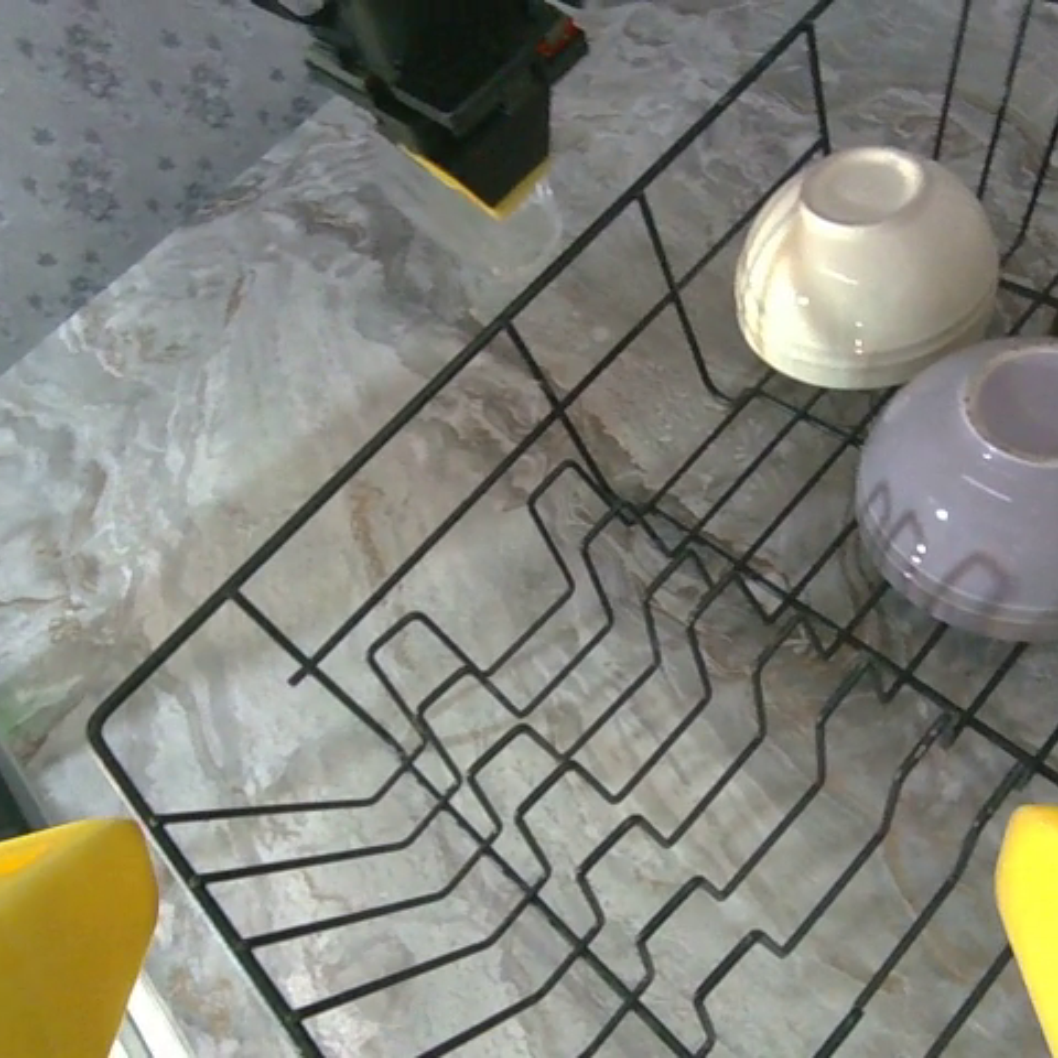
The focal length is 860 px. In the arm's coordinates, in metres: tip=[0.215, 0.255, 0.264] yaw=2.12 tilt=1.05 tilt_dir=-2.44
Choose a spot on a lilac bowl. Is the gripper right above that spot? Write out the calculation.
Lilac bowl: pixel (1032, 483)
Where the gripper would land: (763, 1018)
Gap right in the image ≈ 0.110 m
Gap up in the image ≈ 0.137 m
Image right, in the arm's axes = (cos(yaw), sin(yaw)) = (cos(2.12), sin(2.12)) = (-0.522, 0.853)
Image up, in the arm's axes = (-sin(yaw), cos(yaw)) = (-0.853, -0.522)
Move = gap right * image right + gap up * image up = 0.110 * (-0.522, 0.853) + 0.137 * (-0.853, -0.522) = (-0.174, 0.022) m
New position = tip + move = (0.215, 0.255) + (-0.174, 0.022) = (0.041, 0.277) m
Length of the move = sqrt((-0.174)^2 + 0.022^2) = 0.175 m
Lined up (within 0.02 m)? 0.175 >= 0.02, so no
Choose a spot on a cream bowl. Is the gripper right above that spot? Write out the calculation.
Cream bowl: pixel (869, 263)
Where the gripper would land: (763, 1018)
Gap right in the image ≈ 0.084 m
Gap up in the image ≈ 0.254 m
Image right, in the arm's axes = (cos(yaw), sin(yaw)) = (cos(2.12), sin(2.12)) = (-0.522, 0.853)
Image up, in the arm's axes = (-sin(yaw), cos(yaw)) = (-0.853, -0.522)
Move = gap right * image right + gap up * image up = 0.084 * (-0.522, 0.853) + 0.254 * (-0.853, -0.522) = (-0.261, -0.061) m
New position = tip + move = (0.215, 0.255) + (-0.261, -0.061) = (-0.046, 0.194) m
Length of the move = sqrt((-0.261)^2 + (-0.061)^2) = 0.268 m
Lined up (within 0.02 m)? 0.268 >= 0.02, so no
